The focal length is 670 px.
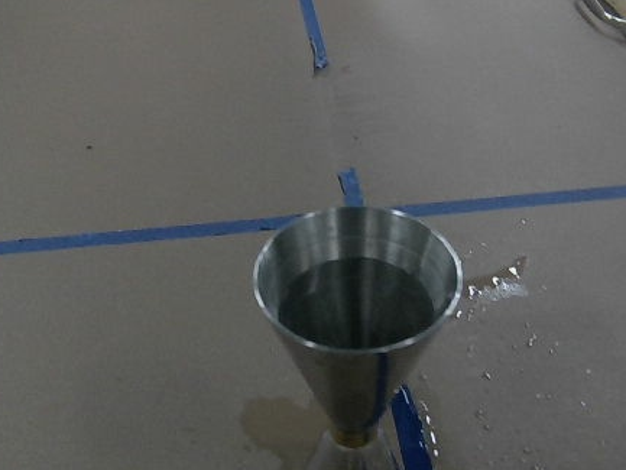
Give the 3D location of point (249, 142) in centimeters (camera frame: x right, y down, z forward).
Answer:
(-3.7, -5.4, 39.9)

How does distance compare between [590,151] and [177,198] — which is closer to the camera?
[177,198]

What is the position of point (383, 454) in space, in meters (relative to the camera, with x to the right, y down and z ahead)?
(0.023, 0.071, 0.211)

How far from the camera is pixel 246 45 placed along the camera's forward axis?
49.0 centimetres

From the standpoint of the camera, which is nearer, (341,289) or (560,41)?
(341,289)

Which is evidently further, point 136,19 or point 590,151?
point 136,19

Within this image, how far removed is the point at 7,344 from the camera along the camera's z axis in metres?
0.29

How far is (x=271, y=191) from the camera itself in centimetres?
36.5

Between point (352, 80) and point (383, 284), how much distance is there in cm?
29.9

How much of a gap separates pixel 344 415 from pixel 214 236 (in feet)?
0.60

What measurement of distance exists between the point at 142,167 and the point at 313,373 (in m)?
0.26

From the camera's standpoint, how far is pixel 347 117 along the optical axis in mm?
417

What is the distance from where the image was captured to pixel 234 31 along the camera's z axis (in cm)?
50.8

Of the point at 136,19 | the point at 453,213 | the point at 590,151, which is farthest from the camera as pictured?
the point at 136,19

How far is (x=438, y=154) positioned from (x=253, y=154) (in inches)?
4.17

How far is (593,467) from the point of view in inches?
9.34

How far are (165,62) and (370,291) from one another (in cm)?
34.3

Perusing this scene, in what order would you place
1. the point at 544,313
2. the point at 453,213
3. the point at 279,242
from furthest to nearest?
the point at 453,213, the point at 544,313, the point at 279,242

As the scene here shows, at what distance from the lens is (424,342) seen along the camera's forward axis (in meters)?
0.15

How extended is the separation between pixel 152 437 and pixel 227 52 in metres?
0.31

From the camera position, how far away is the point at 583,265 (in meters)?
0.32

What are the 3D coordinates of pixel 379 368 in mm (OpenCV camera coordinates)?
(15, 30, 148)

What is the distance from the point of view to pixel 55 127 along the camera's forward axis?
415 millimetres
